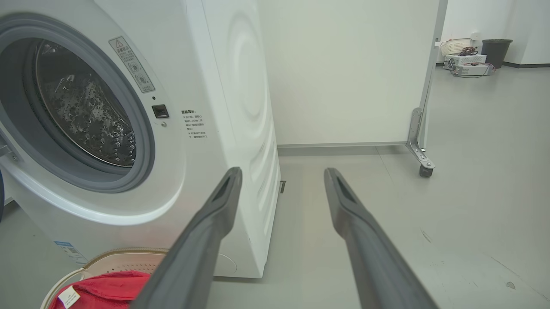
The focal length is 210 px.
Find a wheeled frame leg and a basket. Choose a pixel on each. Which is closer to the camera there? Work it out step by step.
Wheeled frame leg: at (426, 164), depth ≈ 78.8 cm
Basket: at (130, 259), depth ≈ 49.9 cm
Comparison: 49.9 < 78.8
Closer: basket
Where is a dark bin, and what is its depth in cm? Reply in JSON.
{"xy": [495, 46], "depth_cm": 233.6}
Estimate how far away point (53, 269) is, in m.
0.628
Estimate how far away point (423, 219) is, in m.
0.639
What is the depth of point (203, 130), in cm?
30.7
